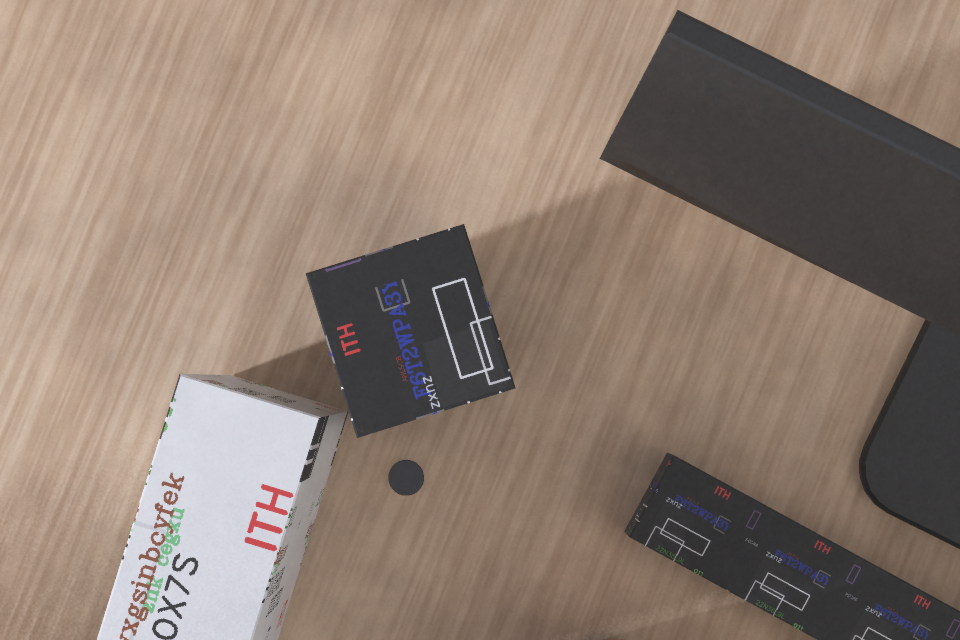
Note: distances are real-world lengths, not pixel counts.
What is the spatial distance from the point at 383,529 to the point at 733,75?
0.531 m

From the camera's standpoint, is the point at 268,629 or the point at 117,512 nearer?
the point at 268,629

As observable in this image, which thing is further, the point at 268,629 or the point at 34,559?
the point at 34,559

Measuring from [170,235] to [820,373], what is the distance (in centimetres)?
33.6

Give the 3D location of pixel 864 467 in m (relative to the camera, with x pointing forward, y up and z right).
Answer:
(1.142, -0.074, 0.192)

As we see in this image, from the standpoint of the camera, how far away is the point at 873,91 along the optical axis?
115.7 centimetres

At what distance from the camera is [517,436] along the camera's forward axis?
1.152m

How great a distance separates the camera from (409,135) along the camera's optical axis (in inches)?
45.52

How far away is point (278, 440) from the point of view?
95.3 centimetres

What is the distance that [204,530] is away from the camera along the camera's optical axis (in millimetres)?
951

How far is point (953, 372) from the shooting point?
1143 millimetres

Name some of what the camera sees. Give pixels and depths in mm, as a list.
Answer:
- box [410,330]: 954 mm

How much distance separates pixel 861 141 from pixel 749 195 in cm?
22.9

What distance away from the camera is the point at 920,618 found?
110.9 cm

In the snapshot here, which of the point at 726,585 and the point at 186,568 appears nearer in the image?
the point at 186,568

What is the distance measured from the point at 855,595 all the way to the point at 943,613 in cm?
4.4

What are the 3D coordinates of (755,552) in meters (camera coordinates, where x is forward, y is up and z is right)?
(1.110, -0.113, 0.134)

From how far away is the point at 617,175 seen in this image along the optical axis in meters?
1.156
